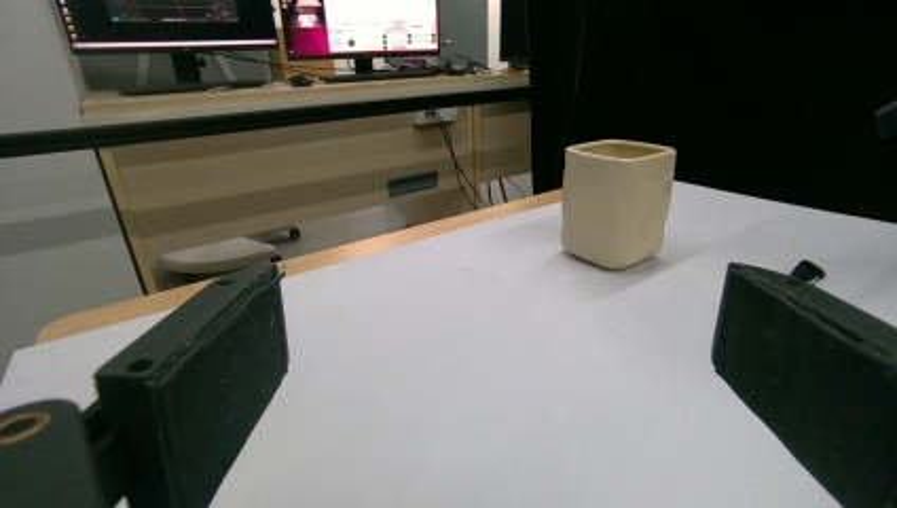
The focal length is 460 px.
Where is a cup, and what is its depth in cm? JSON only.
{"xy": [618, 172], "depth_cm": 39.5}
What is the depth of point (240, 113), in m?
1.048
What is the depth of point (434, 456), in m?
0.244
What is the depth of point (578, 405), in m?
0.275
